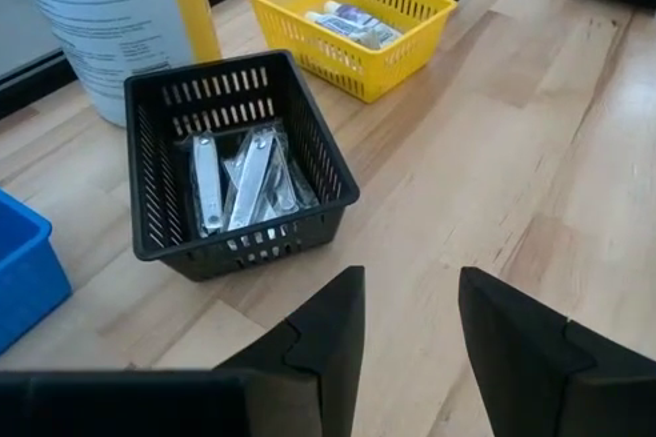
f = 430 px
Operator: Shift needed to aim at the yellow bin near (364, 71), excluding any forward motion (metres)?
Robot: Left 0.019 m and up 0.046 m
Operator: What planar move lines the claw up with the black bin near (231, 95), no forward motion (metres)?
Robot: Left 0.116 m and up 0.030 m
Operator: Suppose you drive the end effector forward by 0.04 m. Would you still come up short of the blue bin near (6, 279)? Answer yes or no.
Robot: Yes
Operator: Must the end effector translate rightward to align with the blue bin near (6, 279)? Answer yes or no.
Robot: No
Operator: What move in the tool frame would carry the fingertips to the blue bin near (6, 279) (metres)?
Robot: Left 0.185 m, down 0.042 m and forward 0.082 m
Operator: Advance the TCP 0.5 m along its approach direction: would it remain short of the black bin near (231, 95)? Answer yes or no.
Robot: No
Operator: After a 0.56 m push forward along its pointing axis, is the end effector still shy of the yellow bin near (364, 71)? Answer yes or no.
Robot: No
